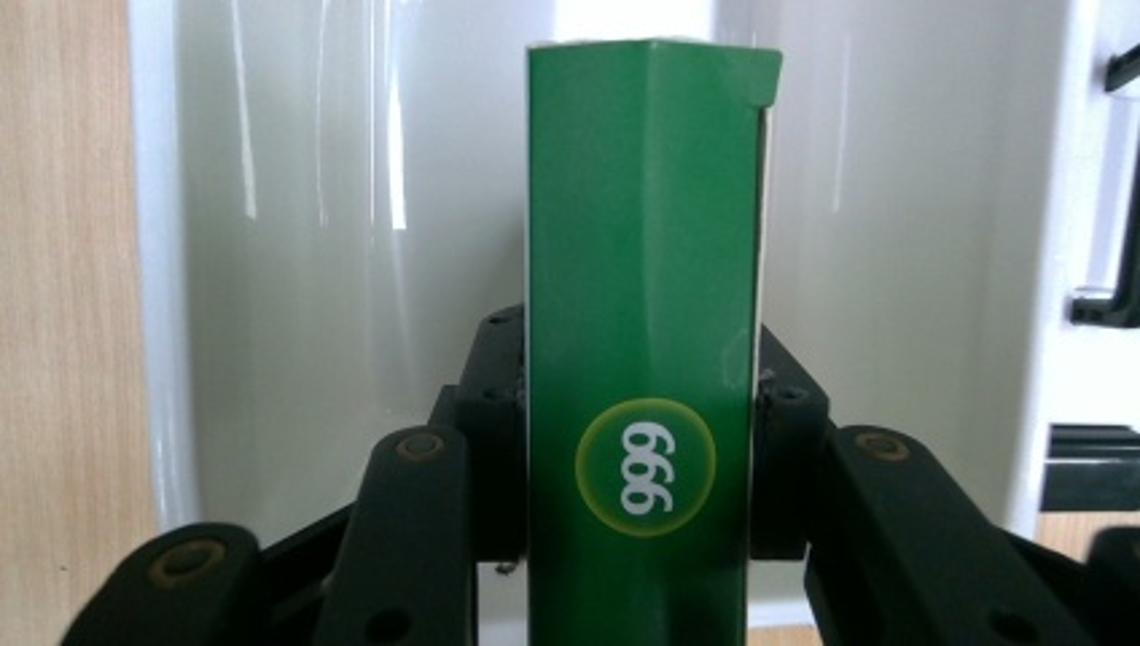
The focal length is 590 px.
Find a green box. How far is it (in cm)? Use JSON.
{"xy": [646, 106], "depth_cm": 6.7}
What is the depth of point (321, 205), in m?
0.216
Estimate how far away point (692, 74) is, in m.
0.067
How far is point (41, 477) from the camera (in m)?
0.214
